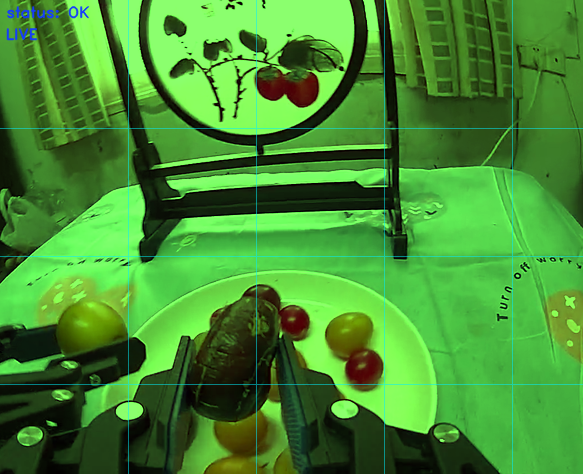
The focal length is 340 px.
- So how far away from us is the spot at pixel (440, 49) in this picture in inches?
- 26.1 inches, roughly.
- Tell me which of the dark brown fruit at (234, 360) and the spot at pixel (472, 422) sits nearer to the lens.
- The dark brown fruit at (234, 360) is in front.
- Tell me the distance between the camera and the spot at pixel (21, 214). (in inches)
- Somewhere near 36.5 inches.
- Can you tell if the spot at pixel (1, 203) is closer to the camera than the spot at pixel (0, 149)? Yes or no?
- yes
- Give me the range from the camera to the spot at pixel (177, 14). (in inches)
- Its depth is about 14.0 inches.
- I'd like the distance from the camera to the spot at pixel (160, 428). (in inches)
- Around 2.6 inches.
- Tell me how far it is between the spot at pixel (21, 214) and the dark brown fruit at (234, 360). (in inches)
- About 49.2 inches, straight-line.
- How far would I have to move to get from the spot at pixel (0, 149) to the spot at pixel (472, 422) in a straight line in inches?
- Looks like 70.2 inches.
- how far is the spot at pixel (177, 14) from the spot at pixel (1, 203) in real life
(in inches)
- Close to 42.0 inches.
